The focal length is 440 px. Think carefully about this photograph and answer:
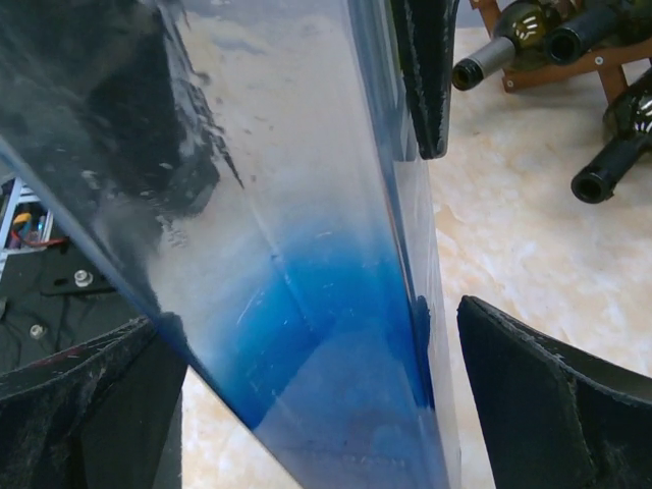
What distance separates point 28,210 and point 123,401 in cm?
38.2

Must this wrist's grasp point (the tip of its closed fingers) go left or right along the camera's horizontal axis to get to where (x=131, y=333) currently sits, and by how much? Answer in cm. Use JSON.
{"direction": "left", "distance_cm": 4.7}

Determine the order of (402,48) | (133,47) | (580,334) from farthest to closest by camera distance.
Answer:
(580,334), (402,48), (133,47)

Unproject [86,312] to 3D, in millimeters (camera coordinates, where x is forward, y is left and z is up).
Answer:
(352, 190, -54)

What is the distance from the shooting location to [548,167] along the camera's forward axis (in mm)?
461

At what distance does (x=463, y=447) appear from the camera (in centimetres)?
30.5

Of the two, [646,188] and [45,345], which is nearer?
[45,345]

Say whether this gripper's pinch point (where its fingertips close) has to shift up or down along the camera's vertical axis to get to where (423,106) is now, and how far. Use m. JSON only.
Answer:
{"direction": "up", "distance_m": 0.045}

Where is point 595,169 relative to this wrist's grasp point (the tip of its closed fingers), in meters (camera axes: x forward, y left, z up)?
(0.191, -0.213, 0.081)

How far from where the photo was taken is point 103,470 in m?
0.09

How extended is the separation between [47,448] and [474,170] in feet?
1.46

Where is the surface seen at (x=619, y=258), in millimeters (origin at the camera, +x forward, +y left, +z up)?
(398, -273, -13)

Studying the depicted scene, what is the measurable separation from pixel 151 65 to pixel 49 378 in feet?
0.21

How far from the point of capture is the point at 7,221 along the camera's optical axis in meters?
0.40

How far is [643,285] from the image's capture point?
382mm

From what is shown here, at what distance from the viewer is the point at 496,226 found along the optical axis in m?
0.41

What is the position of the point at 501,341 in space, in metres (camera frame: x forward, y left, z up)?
(0.112, -0.046, -0.025)

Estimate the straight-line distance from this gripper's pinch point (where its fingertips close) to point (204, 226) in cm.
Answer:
8.8

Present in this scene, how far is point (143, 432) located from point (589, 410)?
98 millimetres

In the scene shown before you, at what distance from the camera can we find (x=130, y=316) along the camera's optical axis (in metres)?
0.35

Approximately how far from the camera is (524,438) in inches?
3.90

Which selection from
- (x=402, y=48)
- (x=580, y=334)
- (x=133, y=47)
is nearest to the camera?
(x=133, y=47)

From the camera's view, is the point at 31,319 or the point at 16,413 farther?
the point at 31,319

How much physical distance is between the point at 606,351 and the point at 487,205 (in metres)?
0.17

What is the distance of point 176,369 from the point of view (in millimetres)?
132

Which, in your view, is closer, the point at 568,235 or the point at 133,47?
the point at 133,47

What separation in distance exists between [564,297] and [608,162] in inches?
4.62
